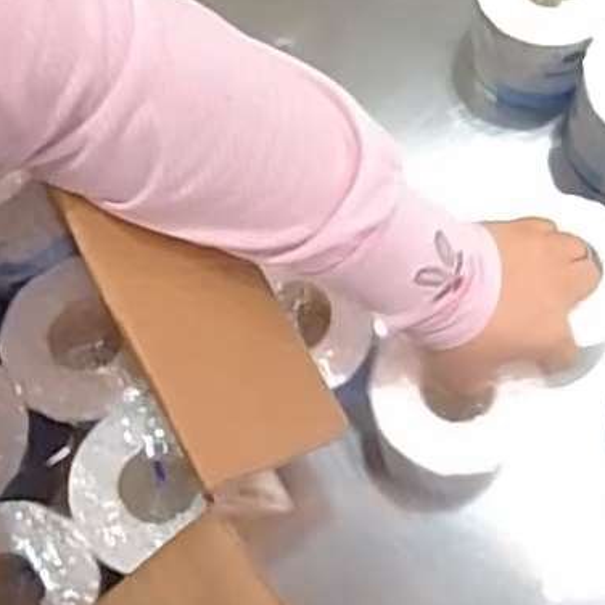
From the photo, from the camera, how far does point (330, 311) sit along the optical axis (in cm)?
56.2

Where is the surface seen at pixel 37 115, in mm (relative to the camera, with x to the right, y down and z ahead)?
(-84, -61, 303)

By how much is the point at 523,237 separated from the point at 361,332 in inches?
4.78

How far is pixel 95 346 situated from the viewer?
56.7cm

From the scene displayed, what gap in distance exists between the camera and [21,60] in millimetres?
281

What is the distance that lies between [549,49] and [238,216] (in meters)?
0.32

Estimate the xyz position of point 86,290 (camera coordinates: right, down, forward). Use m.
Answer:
(-0.129, -0.008, 0.572)

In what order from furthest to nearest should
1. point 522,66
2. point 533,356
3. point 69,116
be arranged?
point 522,66 > point 533,356 > point 69,116

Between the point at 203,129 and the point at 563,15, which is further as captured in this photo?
the point at 563,15

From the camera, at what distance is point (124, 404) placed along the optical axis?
1.805ft

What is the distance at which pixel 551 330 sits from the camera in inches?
18.48

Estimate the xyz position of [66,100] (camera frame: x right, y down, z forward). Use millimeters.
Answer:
(-76, -66, 304)

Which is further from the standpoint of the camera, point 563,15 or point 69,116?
point 563,15

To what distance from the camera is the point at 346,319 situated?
56.0 centimetres

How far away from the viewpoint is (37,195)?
0.49 m

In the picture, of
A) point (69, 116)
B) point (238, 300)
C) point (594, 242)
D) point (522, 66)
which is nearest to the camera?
point (69, 116)

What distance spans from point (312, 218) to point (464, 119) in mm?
355

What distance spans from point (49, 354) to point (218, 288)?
207 mm

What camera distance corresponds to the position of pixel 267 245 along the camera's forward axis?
1.253 ft

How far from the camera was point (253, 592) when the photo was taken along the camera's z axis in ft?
1.03

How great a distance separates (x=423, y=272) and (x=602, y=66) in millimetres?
252

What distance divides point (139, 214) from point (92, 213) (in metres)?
0.02

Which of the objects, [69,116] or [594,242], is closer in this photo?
[69,116]
